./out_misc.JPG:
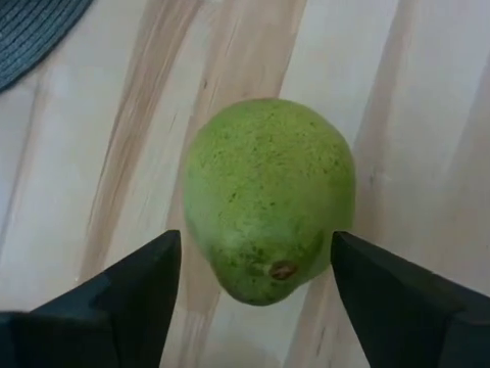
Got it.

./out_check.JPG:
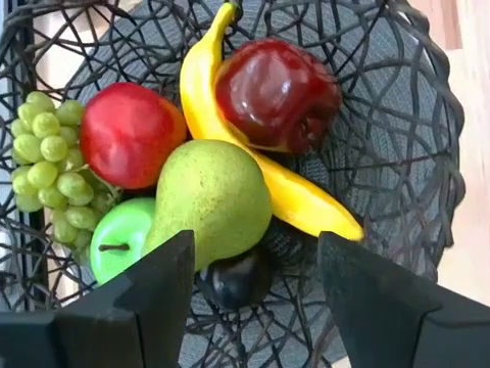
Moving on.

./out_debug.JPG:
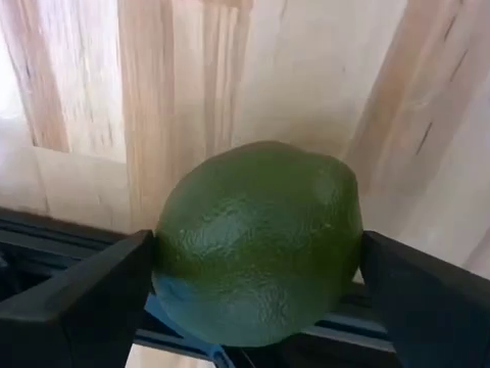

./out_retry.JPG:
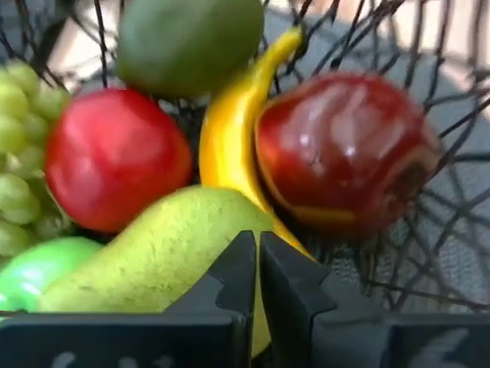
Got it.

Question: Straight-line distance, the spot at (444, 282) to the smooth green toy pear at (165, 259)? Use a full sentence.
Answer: The smooth green toy pear at (165, 259) lies at a distance from the spot at (444, 282) of about 15.7 centimeters.

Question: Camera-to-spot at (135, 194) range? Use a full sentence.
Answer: Along the camera's viewing axis, the spot at (135, 194) is 16.1 centimeters out.

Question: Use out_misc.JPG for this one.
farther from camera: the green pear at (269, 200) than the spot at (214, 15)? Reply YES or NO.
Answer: NO

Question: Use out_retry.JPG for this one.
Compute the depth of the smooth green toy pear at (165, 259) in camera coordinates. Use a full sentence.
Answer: Seen from the camera, the smooth green toy pear at (165, 259) lies at a depth of 11.4 centimeters.

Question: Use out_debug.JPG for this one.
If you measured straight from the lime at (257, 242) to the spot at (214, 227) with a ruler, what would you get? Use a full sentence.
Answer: The real-world distance between the lime at (257, 242) and the spot at (214, 227) is approximately 1.2 centimeters.

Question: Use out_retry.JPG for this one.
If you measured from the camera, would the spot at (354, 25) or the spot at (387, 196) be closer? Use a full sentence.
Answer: The spot at (354, 25) and the spot at (387, 196) differ in depth, and the closer of them is the spot at (387, 196).

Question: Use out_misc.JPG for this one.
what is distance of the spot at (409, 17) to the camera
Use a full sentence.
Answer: As far as I can tell, the spot at (409, 17) is 16.4 centimeters from the camera.

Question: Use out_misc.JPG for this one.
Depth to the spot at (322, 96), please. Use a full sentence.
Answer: Looking through the camera, the spot at (322, 96) is about 16.9 centimeters away.

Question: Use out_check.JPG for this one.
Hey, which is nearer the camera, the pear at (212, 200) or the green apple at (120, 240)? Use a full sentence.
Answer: Looking at the pear at (212, 200) and the green apple at (120, 240), the camera sits closer to the pear.

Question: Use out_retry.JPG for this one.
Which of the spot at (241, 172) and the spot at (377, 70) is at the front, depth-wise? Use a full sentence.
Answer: Comparing the spot at (241, 172) with the spot at (377, 70), the nearer to the camera is the spot at (241, 172).

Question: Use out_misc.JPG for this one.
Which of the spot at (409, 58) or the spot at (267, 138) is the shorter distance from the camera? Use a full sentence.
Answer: When the spot at (409, 58) and the spot at (267, 138) are compared by distance to the camera, the closer is the spot at (267, 138).

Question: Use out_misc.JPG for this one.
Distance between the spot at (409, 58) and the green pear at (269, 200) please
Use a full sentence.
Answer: A straight line from the spot at (409, 58) to the green pear at (269, 200) would be 11.8 centimeters long.

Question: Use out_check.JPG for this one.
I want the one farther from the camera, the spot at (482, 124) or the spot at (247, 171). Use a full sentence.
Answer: Of the spot at (482, 124) and the spot at (247, 171), the one sitting further away is the spot at (482, 124).

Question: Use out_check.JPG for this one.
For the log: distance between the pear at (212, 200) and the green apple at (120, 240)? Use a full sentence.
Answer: The green apple at (120, 240) lies at a distance from the pear at (212, 200) of about 8.1 centimeters.

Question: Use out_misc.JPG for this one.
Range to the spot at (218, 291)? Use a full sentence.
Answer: In camera coordinates, the spot at (218, 291) has a depth of 17.7 centimeters.

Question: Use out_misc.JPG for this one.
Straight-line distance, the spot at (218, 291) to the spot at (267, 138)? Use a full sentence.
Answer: The real-world distance between the spot at (218, 291) and the spot at (267, 138) is approximately 10.2 centimeters.

